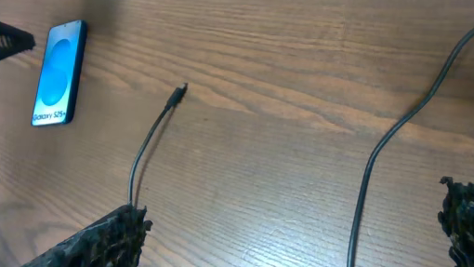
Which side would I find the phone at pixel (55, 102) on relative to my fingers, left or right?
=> left
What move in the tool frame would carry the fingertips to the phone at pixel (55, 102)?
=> left: 31.4 centimetres, down: 9.0 centimetres, forward: 30.6 centimetres
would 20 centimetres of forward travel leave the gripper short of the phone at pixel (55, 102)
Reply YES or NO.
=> YES
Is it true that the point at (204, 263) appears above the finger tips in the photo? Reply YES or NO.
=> NO
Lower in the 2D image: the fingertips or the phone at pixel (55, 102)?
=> the fingertips
